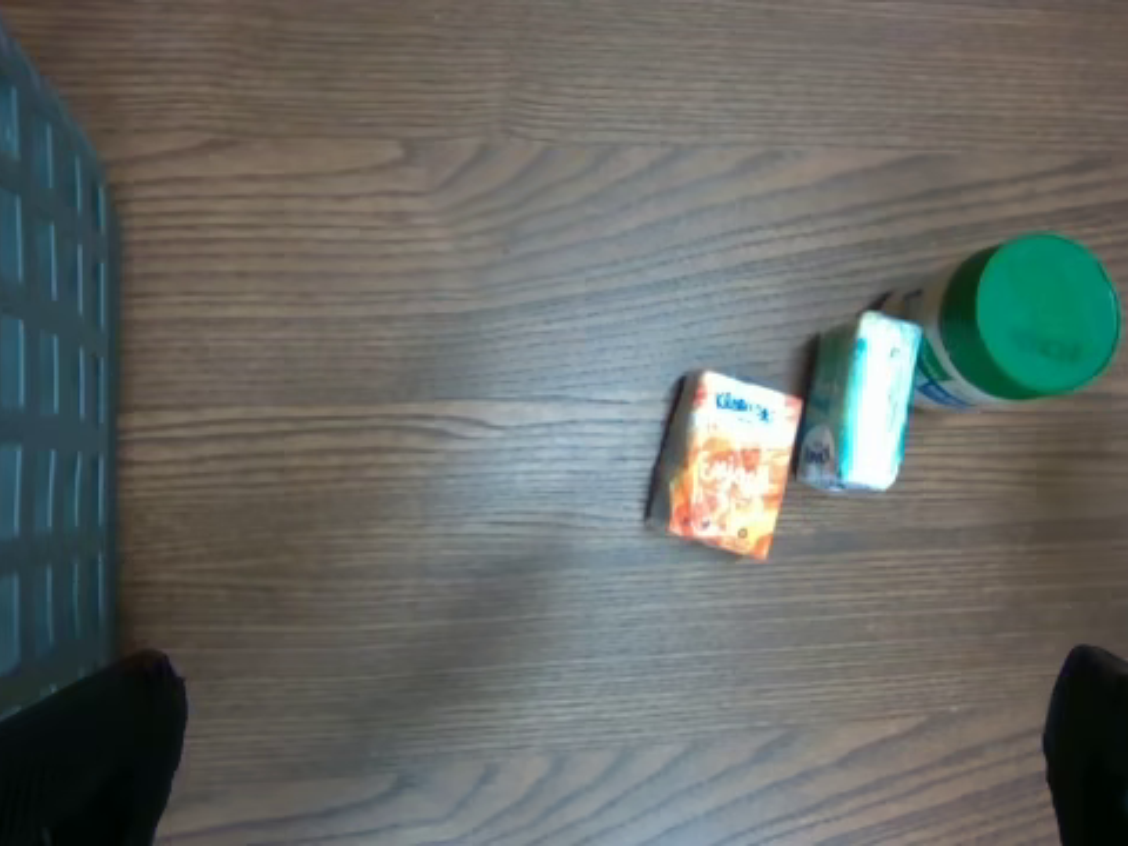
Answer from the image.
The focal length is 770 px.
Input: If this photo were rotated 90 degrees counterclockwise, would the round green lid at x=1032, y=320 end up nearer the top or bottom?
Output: Top
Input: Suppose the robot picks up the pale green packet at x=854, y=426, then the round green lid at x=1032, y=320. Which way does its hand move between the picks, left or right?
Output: Right
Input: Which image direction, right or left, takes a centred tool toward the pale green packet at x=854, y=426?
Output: Right
